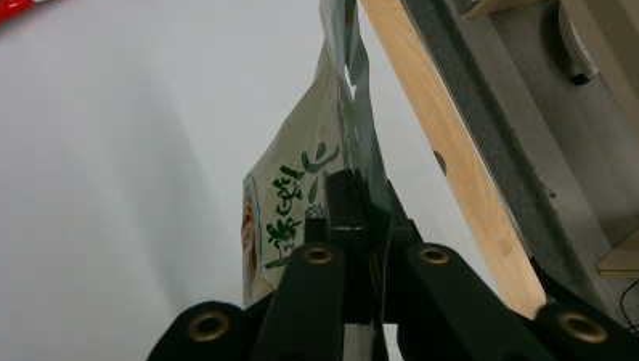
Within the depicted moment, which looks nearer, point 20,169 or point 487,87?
point 20,169

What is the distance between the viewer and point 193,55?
38.0 centimetres

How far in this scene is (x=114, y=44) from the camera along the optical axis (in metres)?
0.355

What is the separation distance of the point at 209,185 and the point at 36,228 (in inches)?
5.76

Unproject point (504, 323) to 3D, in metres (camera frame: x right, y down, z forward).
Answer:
(0.028, 0.022, 0.053)

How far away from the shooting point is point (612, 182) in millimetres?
1498

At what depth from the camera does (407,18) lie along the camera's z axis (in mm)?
523

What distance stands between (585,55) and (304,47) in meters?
1.627

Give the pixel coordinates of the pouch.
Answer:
[305, 201]

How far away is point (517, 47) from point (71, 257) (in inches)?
68.75

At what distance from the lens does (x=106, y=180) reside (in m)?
0.324

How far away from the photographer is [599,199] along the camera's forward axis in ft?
4.754

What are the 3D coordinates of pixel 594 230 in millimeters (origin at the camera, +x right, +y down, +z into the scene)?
(1123, 203, 1400)

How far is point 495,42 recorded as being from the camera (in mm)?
1465

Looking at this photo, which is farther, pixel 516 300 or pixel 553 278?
pixel 553 278

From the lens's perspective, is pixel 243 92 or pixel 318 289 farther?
pixel 243 92

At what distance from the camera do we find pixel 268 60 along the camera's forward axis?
40.9 cm

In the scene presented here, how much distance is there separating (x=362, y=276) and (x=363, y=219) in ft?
0.044
